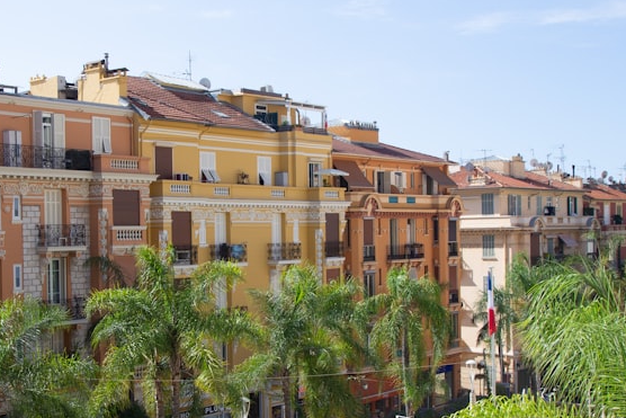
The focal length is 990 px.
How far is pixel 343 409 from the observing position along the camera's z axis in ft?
97.9

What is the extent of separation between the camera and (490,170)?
70.1 meters

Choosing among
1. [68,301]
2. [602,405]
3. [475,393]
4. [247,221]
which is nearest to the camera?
[602,405]

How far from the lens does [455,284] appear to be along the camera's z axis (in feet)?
183

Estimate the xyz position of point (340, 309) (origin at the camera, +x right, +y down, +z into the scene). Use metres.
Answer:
(0.87, 3.20, 31.53)

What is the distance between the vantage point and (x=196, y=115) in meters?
42.0

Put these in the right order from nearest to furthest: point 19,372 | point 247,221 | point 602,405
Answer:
point 602,405 → point 19,372 → point 247,221

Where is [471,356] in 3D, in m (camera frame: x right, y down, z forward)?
(9.50, 8.90, 60.12)

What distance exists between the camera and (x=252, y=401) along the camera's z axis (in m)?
42.5

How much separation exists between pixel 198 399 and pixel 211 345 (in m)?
2.27

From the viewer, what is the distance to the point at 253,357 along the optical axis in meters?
29.5

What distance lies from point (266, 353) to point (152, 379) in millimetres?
3964

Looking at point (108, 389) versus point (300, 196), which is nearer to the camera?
point (108, 389)

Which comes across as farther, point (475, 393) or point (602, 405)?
point (475, 393)

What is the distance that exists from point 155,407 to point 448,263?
2970cm

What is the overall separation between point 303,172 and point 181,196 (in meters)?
8.44

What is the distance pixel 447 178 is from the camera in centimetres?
5654

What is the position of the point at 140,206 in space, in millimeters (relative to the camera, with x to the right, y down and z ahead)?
(-6608, -89, 37428)

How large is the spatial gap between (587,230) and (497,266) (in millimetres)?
11966

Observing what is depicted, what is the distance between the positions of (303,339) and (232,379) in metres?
2.83

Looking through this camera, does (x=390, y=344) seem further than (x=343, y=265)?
No

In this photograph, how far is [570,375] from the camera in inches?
547

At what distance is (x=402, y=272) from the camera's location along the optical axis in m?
37.9
